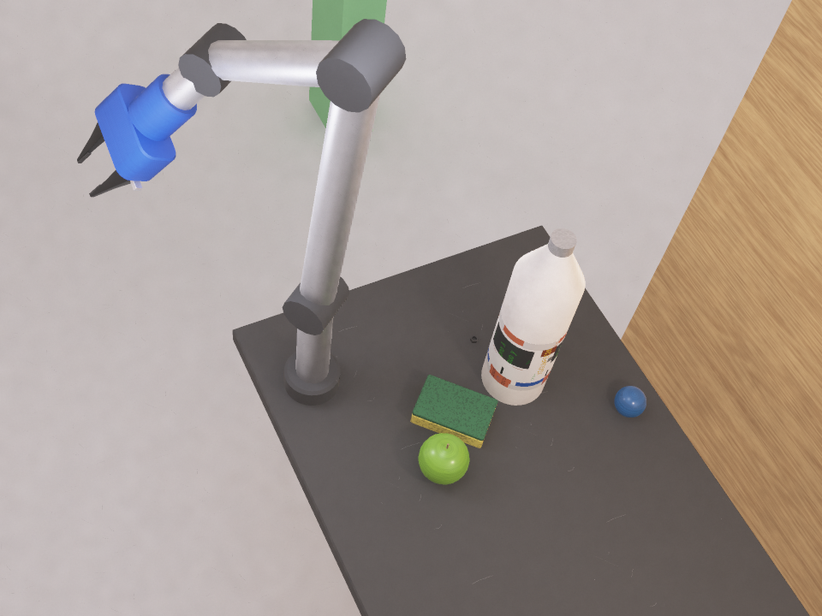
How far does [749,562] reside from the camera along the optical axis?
52.41 inches

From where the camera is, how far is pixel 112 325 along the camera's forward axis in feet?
7.780

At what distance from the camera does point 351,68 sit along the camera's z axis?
88.8 centimetres

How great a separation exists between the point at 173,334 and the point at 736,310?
1.241 meters

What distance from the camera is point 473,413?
1.378m

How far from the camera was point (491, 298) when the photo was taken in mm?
1521

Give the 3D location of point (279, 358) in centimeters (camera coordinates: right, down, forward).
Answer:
(-17.8, 6.9, 142.6)

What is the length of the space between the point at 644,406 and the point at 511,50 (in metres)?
1.841

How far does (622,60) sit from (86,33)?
4.978ft

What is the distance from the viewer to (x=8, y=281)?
2.407 meters

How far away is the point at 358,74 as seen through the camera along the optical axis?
0.889 metres

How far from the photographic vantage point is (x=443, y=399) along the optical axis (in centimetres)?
138.6

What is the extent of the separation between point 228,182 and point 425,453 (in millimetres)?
1495

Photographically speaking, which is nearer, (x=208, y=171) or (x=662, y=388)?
(x=662, y=388)

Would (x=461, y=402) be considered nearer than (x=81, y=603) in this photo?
Yes

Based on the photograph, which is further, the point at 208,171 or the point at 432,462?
the point at 208,171

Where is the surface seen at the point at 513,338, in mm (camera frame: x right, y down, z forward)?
(127, 38, 1306)

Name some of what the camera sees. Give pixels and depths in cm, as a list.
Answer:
- ball [630,401]: 140.1 cm
- bottle [533,320]: 125.7 cm
